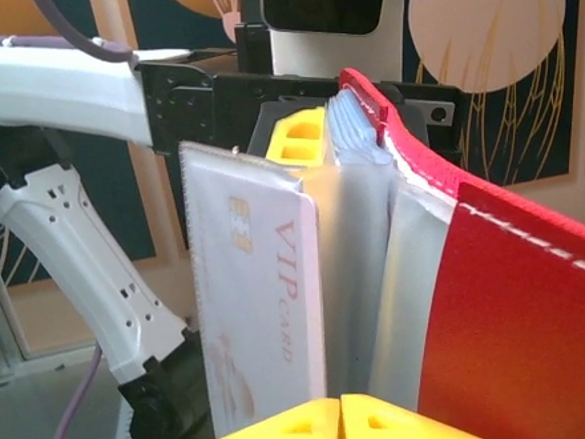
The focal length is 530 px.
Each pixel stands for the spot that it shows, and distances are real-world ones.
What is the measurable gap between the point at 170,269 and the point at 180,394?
357mm

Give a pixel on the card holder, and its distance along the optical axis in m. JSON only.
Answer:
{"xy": [569, 345], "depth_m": 0.059}

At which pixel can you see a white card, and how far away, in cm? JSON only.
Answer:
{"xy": [261, 305], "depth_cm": 10.7}

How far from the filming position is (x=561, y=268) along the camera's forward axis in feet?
0.19

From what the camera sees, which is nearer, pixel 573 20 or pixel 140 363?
pixel 140 363

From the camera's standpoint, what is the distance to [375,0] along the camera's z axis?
0.18m

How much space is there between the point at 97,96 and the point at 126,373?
242 millimetres

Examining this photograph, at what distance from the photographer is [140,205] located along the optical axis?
2.503ft

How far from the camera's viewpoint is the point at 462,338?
0.07 meters

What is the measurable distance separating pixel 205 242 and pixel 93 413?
0.63 meters

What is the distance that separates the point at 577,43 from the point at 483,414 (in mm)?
905

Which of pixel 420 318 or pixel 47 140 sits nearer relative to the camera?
pixel 420 318

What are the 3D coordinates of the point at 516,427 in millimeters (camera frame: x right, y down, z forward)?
(30, 28, 68)

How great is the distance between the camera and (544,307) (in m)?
0.06

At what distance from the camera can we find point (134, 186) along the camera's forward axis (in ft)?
2.47

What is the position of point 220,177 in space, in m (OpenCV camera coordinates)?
(-0.014, -0.008, 0.107)

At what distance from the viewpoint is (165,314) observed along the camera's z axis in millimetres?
492

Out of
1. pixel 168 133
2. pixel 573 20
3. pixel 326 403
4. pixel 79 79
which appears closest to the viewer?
pixel 326 403

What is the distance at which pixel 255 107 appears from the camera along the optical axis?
202 mm
